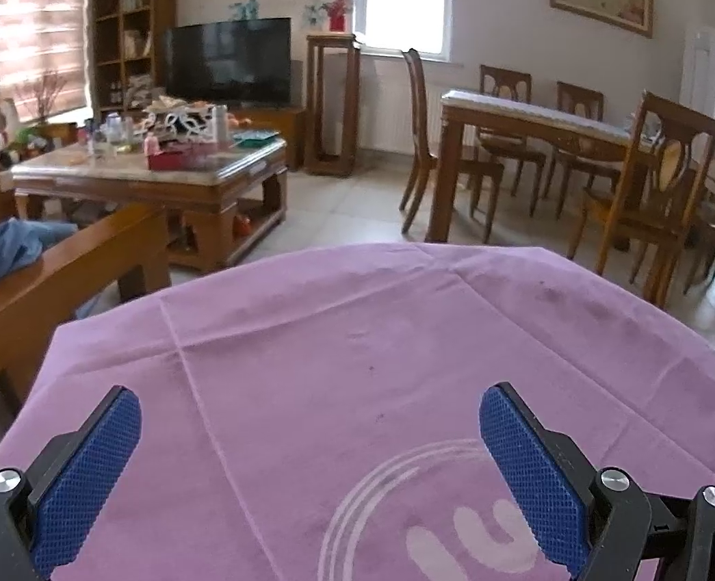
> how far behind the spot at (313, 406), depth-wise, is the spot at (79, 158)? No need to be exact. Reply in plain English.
The spot at (79, 158) is 1.5 m farther back.
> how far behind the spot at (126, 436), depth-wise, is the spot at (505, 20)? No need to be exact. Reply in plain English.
The spot at (505, 20) is 2.5 m farther back.
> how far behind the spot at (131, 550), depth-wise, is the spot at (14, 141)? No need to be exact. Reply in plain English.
The spot at (14, 141) is 1.9 m farther back.
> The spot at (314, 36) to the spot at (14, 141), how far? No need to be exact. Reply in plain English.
Straight line: 2.3 m.
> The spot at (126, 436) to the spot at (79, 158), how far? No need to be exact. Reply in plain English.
I get 2.2 m.
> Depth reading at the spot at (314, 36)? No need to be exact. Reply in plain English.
Approximately 2.5 m.
